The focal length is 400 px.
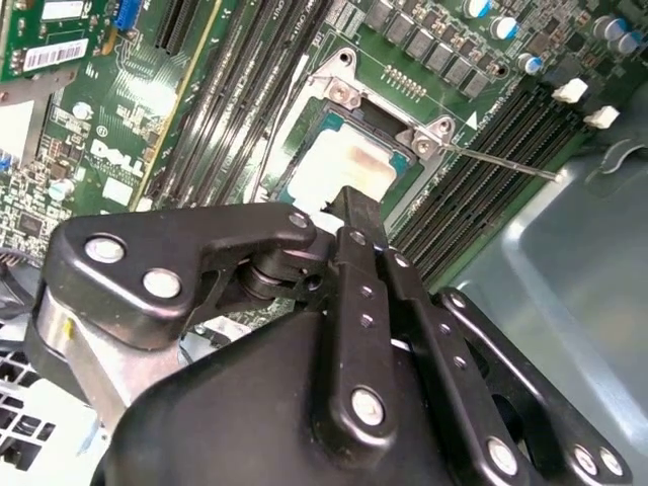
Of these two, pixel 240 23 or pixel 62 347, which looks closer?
pixel 62 347

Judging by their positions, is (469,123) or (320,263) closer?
(320,263)

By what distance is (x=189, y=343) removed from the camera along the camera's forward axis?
27.7 centimetres

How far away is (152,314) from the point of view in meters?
0.06

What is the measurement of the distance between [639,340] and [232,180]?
17.9 centimetres

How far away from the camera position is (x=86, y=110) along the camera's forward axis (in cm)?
18.5

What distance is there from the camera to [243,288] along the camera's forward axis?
109 mm

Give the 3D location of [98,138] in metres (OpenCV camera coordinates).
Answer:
(-0.108, -0.050, 0.193)

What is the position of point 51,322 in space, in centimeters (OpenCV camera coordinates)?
(-4.8, 1.4, 7.0)

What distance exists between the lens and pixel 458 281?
0.23 meters

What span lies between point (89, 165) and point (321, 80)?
12.4cm

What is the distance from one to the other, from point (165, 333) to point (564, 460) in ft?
0.27

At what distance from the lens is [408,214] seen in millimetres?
213

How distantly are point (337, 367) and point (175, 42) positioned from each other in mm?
154

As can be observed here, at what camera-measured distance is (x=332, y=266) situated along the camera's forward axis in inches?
4.11

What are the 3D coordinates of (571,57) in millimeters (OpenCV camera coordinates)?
(108, -80, 172)

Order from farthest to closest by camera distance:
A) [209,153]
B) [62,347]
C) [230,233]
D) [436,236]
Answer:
[436,236]
[209,153]
[230,233]
[62,347]

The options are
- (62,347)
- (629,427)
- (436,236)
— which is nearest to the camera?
(62,347)

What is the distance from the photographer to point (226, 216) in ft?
0.32

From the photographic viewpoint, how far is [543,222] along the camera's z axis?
7.93 inches

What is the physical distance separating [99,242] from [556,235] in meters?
0.19

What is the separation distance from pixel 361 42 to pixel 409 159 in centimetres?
5.6
